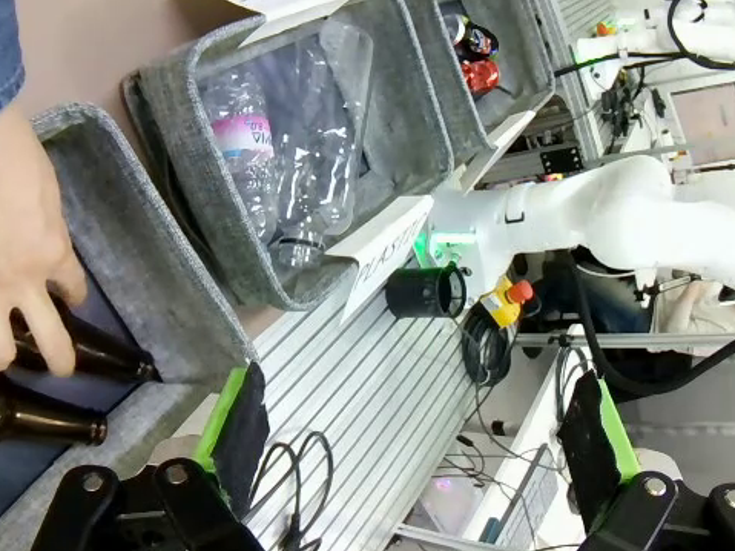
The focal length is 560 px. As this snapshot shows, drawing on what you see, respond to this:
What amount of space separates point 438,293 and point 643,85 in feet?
5.810

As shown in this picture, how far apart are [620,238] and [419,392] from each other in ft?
1.386

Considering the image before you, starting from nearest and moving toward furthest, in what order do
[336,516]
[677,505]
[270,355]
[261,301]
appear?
[677,505], [261,301], [270,355], [336,516]

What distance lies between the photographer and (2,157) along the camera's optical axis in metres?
0.216

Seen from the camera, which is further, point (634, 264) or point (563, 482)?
point (563, 482)

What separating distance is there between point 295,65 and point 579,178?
0.496 meters

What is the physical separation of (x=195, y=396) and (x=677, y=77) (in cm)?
230.5

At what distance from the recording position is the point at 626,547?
8.3 centimetres

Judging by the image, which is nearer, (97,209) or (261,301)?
(97,209)

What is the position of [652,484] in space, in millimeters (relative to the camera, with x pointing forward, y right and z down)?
(98, 58, 43)

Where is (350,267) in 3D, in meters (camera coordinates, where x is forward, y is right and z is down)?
(0.469, -0.014, -0.006)

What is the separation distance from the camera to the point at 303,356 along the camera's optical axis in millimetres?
732

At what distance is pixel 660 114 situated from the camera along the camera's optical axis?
6.827 feet

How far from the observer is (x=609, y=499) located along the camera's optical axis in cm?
10.7

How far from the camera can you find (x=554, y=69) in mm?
1675

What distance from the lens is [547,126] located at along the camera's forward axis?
193.2cm

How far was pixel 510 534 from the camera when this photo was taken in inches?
35.77

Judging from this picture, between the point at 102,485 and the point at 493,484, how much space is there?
91.6cm

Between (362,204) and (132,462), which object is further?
(362,204)

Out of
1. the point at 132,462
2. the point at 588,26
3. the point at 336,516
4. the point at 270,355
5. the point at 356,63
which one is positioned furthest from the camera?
the point at 588,26

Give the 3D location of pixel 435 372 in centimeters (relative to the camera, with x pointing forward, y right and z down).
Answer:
(97.4, 11.9, 17.2)

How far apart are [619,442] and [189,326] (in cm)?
31.9

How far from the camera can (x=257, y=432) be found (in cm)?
14.1
